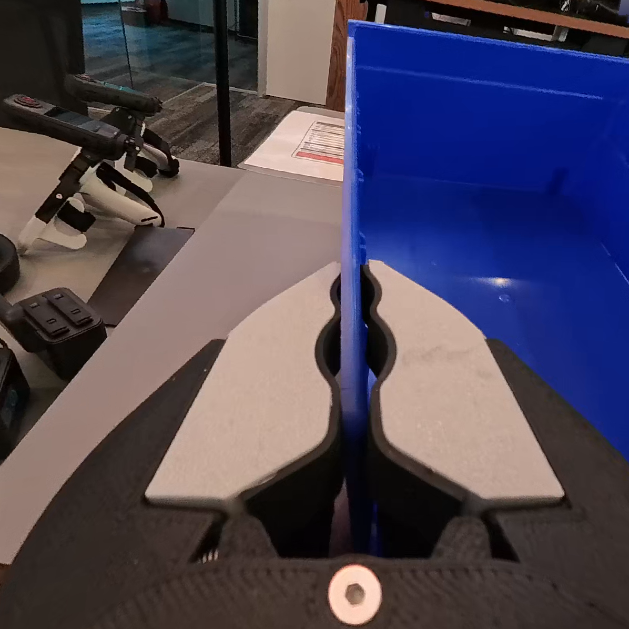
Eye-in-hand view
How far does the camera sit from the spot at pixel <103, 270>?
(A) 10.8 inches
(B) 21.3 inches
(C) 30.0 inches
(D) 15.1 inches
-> (B) 21.3 inches
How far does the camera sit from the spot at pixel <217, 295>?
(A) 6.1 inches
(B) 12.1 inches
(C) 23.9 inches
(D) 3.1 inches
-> (B) 12.1 inches
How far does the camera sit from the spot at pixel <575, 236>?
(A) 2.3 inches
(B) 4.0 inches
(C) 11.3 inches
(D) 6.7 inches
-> (C) 11.3 inches
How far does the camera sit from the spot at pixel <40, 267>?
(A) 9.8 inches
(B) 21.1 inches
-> (B) 21.1 inches
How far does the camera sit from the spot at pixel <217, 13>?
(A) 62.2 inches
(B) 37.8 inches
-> (A) 62.2 inches
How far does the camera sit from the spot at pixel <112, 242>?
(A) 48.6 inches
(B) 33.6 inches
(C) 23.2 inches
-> (C) 23.2 inches
